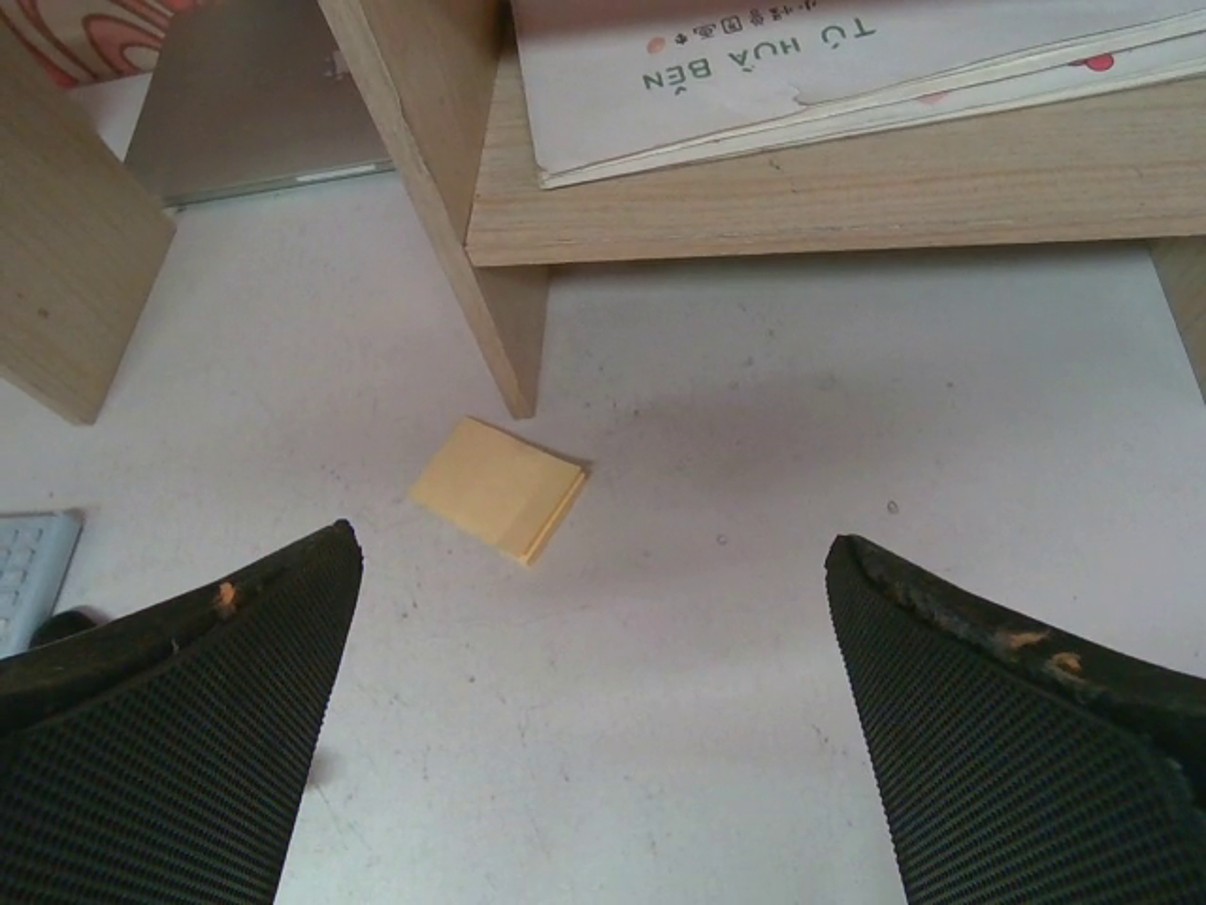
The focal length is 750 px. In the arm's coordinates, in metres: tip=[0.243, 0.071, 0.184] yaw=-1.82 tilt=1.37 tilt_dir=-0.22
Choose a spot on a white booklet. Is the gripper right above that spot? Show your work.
White booklet: pixel (634, 83)
Where the gripper would land: (658, 709)
Error right in the image ≈ 0.005 m (measured in the arm's xy plane; from this camera angle, the point appears left of the landing spot)
Error up in the image ≈ 0.197 m
Image right, in the arm's axes = (cos(yaw), sin(yaw)) = (cos(-1.82), sin(-1.82)) = (-0.247, -0.969)
Image up, in the arm's axes = (-sin(yaw), cos(yaw)) = (0.969, -0.247)
Move = error right × image right + error up × image up = 0.005 × (-0.247, -0.969) + 0.197 × (0.969, -0.247) = (0.190, -0.054) m
Target = tip + move = (0.243, 0.071) + (0.190, -0.054) = (0.433, 0.017) m
Length of the move = √(0.190² + (-0.054)²) = 0.198 m
Lined up (within 0.02 m)? 0.198 ≥ 0.02, so no
